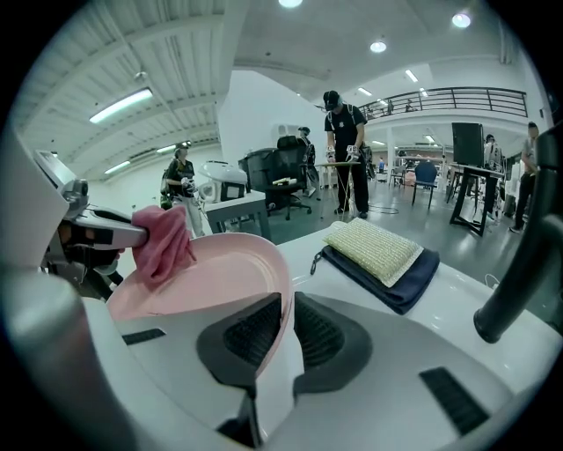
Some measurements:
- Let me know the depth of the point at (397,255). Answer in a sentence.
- The camera sees the point at (397,255) at a depth of 140 millimetres.
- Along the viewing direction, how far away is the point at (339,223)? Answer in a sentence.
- Relative to the camera, the point at (339,223) sits at a depth of 293 millimetres.
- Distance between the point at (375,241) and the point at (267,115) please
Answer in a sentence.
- The distance of the point at (375,241) from the point at (267,115) is about 3716 millimetres.
